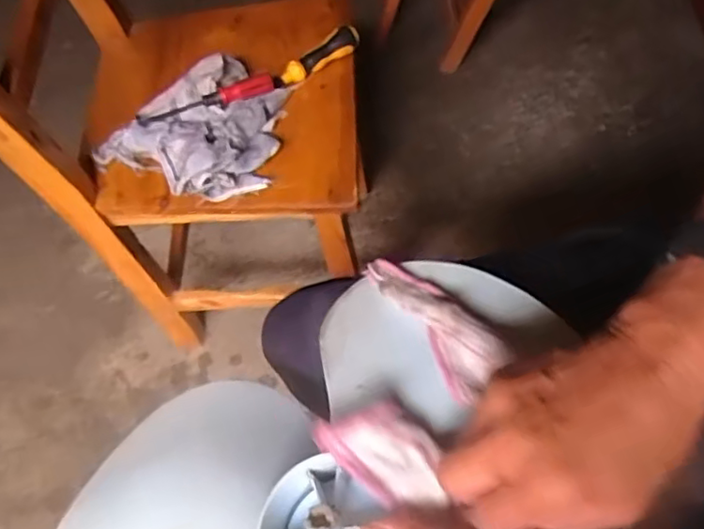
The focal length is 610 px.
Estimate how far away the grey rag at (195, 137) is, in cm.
68.3
